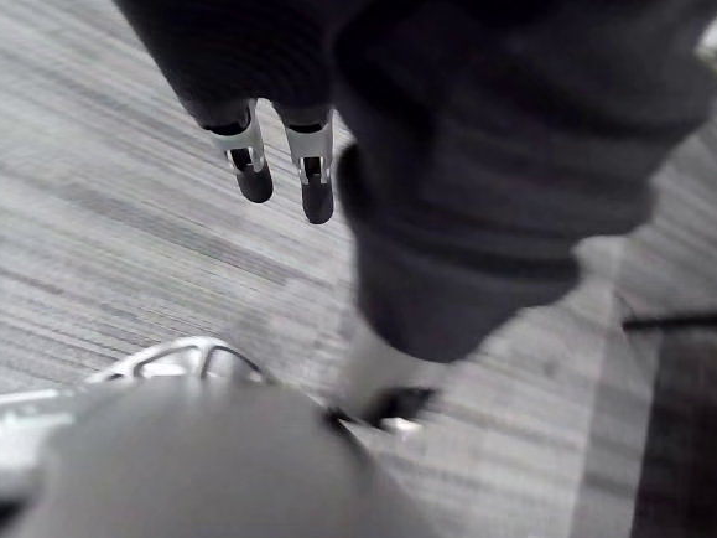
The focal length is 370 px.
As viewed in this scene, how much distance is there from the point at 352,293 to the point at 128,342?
1.087ft

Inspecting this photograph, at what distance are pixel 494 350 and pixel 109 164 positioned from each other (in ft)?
2.304

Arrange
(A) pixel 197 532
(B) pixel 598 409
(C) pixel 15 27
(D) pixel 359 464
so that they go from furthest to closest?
(B) pixel 598 409 → (C) pixel 15 27 → (D) pixel 359 464 → (A) pixel 197 532

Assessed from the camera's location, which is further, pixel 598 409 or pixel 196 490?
pixel 598 409

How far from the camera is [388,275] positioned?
107mm

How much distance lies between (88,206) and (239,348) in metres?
0.287

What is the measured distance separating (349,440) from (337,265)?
43.5 cm

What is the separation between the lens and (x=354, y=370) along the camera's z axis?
164mm

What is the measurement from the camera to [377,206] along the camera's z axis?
0.099m

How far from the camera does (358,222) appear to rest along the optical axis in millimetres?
108

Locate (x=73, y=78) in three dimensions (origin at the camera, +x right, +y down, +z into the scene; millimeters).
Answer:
(-402, -268, 536)

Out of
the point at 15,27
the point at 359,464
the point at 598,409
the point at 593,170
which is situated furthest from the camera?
the point at 598,409

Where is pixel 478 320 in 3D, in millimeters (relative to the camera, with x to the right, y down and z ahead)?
(35, 15, 111)

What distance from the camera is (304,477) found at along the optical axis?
13.2 centimetres

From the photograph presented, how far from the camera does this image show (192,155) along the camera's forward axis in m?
0.575

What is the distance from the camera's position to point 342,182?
108 millimetres

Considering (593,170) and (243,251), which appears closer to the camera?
(593,170)

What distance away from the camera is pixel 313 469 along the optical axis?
139 mm

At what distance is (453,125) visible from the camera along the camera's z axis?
66 mm

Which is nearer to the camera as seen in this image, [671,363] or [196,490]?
[196,490]

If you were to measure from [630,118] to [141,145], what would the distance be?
636 mm

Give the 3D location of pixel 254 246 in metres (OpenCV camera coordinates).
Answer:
(-0.163, -0.034, 0.589)

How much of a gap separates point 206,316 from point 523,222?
55.5cm
